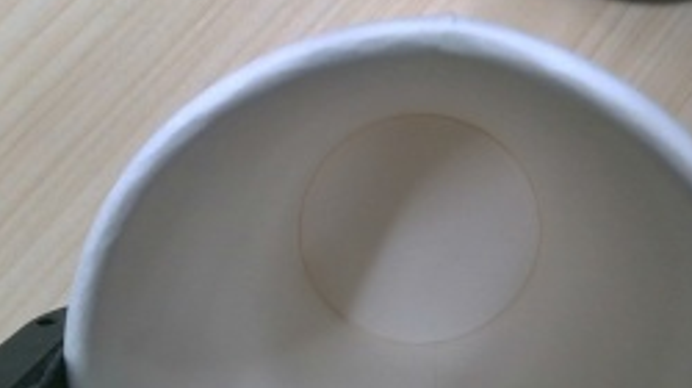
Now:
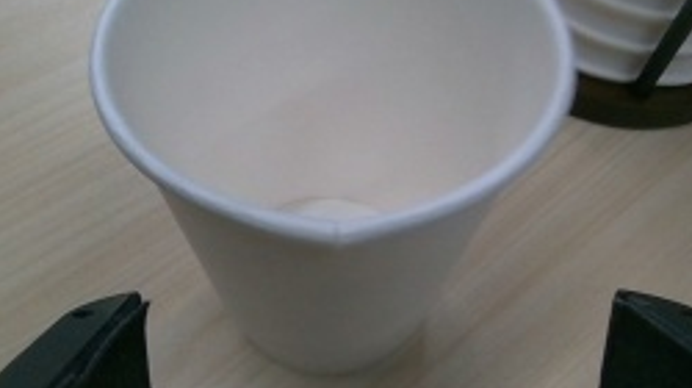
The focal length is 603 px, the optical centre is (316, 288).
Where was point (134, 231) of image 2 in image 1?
hidden
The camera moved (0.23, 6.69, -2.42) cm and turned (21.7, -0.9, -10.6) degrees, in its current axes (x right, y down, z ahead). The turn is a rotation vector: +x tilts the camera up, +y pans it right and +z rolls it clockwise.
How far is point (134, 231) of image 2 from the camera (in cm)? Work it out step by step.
In image 1: hidden, so can't triangulate
Depth ≈ 20.2 cm
